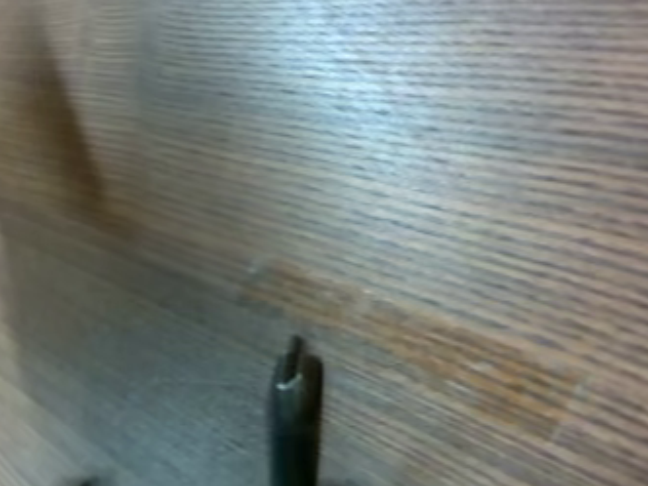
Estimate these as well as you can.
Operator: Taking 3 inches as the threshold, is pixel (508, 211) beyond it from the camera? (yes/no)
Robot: yes
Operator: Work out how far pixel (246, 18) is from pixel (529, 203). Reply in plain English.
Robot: Best guess: 4 inches.
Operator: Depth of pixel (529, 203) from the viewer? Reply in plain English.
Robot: Pixel (529, 203) sits about 6 inches away.
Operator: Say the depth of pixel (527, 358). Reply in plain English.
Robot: Somewhere near 6 inches.
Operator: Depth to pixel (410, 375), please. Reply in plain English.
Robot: Its depth is about 6 inches.
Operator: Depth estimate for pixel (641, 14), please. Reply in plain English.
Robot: Close to 5 inches.
